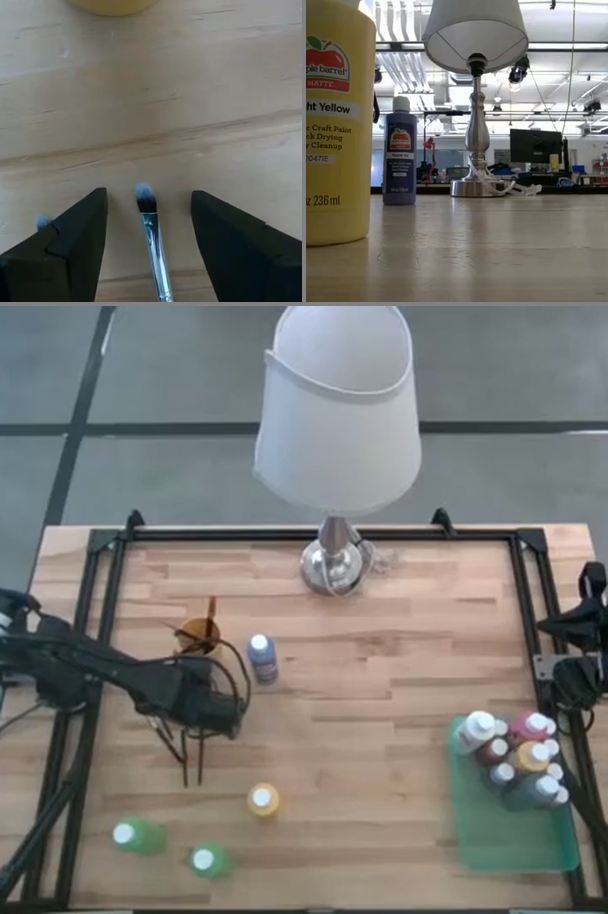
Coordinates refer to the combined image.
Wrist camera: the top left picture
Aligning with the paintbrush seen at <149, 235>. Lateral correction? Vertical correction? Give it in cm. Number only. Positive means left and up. 0.0, -1.1
